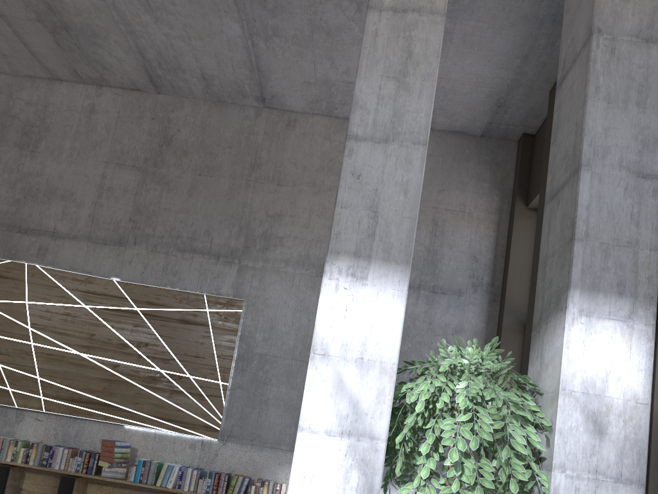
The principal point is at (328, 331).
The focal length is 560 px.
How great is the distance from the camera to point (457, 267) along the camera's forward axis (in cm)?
616

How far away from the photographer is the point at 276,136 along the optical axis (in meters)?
6.48

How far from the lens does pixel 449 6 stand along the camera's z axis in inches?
181

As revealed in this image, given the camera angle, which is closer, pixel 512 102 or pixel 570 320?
pixel 570 320

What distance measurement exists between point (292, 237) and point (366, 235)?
3663 millimetres

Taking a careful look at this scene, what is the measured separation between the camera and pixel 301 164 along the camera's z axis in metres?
6.41

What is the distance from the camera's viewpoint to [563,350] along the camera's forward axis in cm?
258

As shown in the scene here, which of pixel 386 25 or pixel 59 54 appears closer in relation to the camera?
pixel 386 25

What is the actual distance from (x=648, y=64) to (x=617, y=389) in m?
1.64

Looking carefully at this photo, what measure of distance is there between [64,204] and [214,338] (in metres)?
2.35

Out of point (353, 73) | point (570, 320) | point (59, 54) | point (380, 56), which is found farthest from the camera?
point (59, 54)

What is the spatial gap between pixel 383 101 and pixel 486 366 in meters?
1.41

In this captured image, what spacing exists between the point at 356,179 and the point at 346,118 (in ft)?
13.5

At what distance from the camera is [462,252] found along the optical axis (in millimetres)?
6186

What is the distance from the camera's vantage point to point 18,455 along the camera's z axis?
223 inches

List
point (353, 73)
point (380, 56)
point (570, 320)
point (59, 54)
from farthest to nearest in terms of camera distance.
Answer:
1. point (59, 54)
2. point (353, 73)
3. point (380, 56)
4. point (570, 320)

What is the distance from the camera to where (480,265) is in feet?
20.2

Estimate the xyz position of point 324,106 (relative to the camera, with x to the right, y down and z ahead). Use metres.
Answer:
(-0.05, -2.53, 6.32)

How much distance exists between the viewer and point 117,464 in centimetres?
563

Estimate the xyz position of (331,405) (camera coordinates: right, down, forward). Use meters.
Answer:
(0.01, 0.33, 2.57)

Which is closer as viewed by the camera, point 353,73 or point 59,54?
point 353,73

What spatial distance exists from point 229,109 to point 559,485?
18.5 ft

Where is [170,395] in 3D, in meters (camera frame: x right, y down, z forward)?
(-1.68, 0.68, 5.96)
